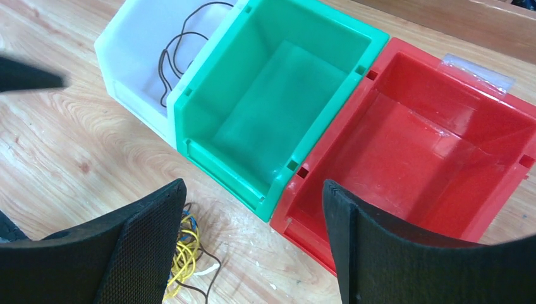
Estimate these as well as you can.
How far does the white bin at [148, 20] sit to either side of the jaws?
That's 12.3cm left.

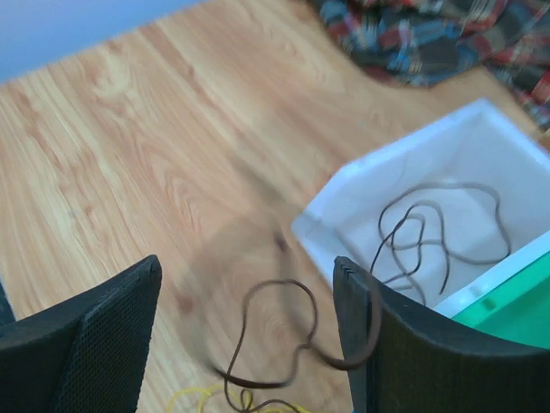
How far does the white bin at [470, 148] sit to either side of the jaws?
That's 18.3cm right.

